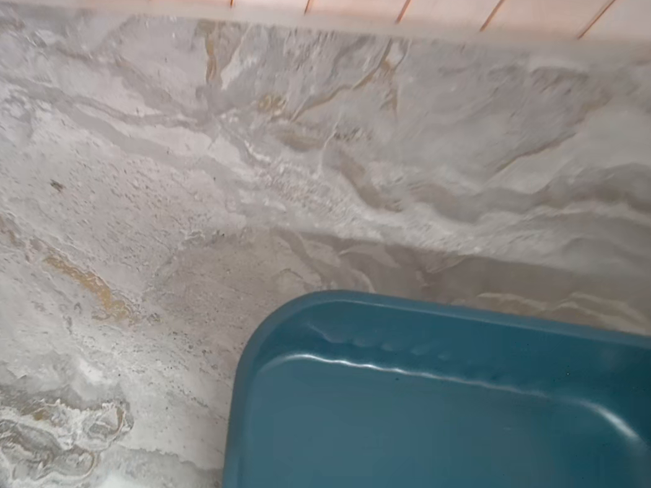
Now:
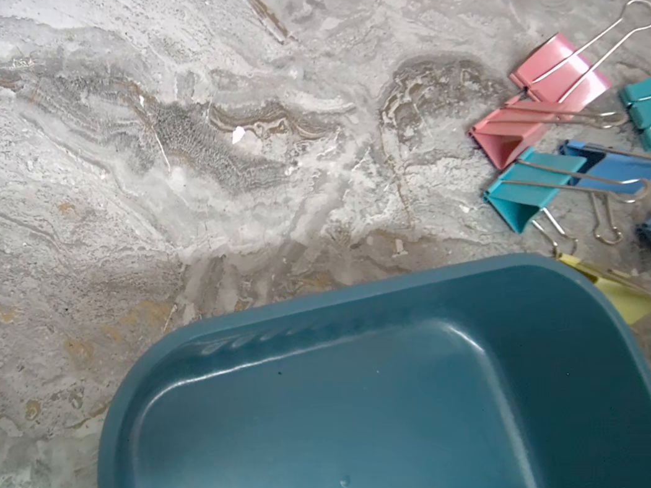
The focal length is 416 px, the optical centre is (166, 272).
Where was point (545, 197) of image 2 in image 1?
out of view
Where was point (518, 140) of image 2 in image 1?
out of view
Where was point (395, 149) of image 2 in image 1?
out of view
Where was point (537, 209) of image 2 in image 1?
out of view
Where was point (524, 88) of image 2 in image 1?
out of view
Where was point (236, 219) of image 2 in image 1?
out of view
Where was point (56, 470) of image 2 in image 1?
out of view
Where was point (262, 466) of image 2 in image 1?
out of view
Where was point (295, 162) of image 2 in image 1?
out of view
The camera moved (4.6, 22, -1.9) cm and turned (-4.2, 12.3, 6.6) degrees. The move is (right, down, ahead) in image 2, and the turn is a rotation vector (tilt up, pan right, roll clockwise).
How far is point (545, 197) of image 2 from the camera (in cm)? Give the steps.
In image 1: out of view, so can't triangulate
Depth ≈ 25.1 cm
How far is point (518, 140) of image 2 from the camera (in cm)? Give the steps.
In image 1: out of view, so can't triangulate
Depth ≈ 27.1 cm
